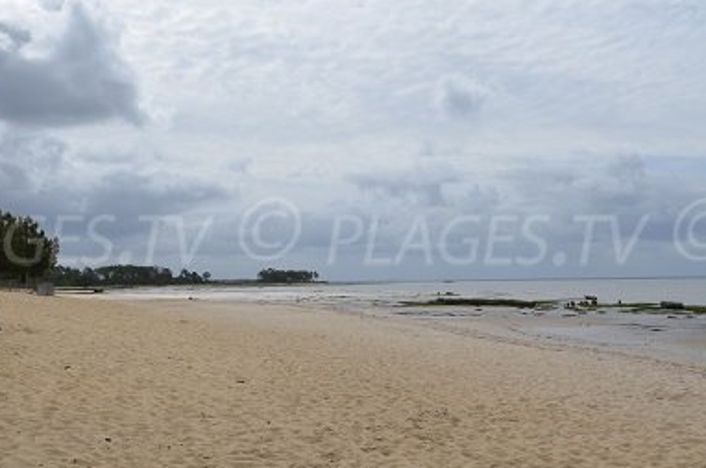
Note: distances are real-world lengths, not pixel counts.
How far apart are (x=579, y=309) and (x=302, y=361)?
41.1m

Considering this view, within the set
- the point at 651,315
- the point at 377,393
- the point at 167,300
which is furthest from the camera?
the point at 167,300

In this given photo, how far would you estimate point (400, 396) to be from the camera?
1361 centimetres

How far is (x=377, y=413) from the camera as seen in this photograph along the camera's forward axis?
1202 cm

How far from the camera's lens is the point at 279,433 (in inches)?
403

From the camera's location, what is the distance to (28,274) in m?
68.5

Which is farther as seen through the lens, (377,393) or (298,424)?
(377,393)

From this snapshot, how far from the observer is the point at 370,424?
11151 millimetres

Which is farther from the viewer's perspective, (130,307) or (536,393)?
(130,307)

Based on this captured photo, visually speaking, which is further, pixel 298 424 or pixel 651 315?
pixel 651 315

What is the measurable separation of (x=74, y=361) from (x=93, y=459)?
648 centimetres

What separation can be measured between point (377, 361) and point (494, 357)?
4.04 m

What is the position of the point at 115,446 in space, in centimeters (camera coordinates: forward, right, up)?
(900, -288, -258)

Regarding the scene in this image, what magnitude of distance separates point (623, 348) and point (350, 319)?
16374 mm

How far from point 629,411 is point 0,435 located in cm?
994

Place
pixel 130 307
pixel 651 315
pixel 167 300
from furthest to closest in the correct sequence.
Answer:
pixel 167 300
pixel 651 315
pixel 130 307

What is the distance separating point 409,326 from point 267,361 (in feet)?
58.3

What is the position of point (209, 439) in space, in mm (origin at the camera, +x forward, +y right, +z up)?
(9736, -1869, -2680)

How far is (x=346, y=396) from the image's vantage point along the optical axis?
528 inches

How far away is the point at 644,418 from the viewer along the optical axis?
40.9ft

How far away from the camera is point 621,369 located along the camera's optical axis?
19.4 m

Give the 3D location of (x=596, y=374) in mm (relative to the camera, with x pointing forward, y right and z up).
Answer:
(18018, 5722, -3326)

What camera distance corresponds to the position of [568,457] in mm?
9588
